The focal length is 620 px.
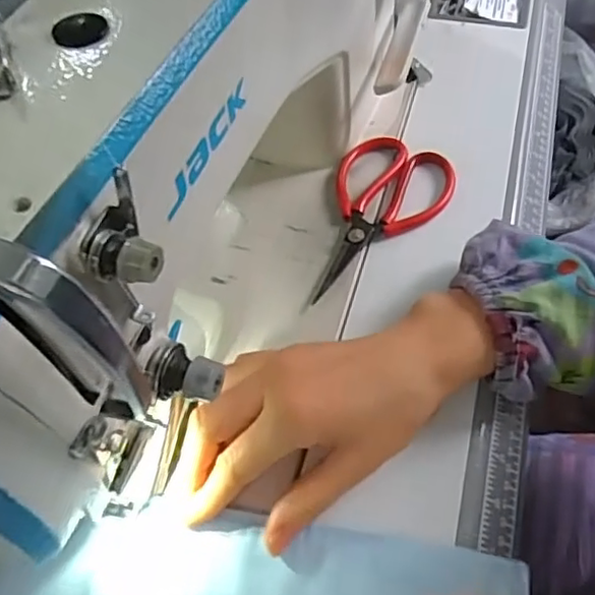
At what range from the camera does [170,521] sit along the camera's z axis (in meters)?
0.36

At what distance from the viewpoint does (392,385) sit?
0.33m

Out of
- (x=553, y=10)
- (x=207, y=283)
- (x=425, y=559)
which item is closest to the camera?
(x=425, y=559)

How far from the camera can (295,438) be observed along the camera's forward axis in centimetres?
32.9

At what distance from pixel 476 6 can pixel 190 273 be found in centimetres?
39.9

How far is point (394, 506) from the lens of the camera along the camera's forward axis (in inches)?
14.17

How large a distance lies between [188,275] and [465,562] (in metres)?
0.25

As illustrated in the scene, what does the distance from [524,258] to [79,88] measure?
0.26 meters

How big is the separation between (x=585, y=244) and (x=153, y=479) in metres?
0.28

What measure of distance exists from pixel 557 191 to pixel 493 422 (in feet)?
1.70

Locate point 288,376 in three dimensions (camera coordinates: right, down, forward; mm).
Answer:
(-3, 40, 339)

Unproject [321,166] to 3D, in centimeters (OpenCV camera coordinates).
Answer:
(2.0, -10.5, 48.8)

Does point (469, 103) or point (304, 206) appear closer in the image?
point (304, 206)

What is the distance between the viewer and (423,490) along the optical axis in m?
0.36

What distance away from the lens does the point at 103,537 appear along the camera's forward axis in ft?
1.19

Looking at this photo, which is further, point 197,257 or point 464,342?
point 197,257

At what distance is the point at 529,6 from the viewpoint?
0.58 m

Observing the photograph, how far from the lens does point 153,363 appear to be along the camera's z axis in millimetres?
268

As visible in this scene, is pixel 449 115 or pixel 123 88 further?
pixel 449 115

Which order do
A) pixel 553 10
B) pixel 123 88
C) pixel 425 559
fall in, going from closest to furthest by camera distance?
pixel 123 88
pixel 425 559
pixel 553 10

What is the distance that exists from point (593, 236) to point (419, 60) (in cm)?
26.5

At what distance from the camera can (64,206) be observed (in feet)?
0.66

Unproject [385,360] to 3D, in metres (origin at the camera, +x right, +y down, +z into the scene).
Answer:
(0.048, 0.032, 0.334)
